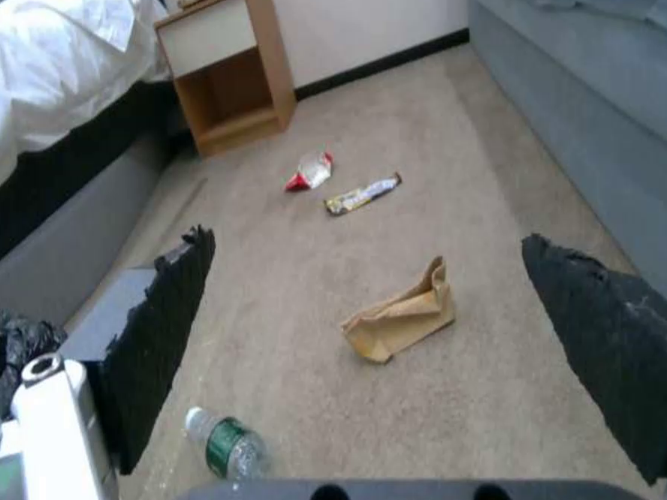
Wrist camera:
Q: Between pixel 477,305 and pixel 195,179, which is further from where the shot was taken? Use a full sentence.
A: When pixel 195,179 and pixel 477,305 are compared by camera distance, the farther is pixel 195,179.
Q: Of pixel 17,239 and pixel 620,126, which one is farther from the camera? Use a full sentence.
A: In this photo, of pixel 620,126 and pixel 17,239, the more distant one is pixel 17,239.
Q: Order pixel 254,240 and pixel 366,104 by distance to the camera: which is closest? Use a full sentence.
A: When pixel 254,240 and pixel 366,104 are compared by distance to the camera, the closer is pixel 254,240.
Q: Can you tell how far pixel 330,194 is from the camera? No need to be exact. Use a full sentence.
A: Pixel 330,194 is at a depth of 1.02 metres.
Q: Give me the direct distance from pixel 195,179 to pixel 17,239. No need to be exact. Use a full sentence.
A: The distance from pixel 195,179 to pixel 17,239 is 0.64 metres.
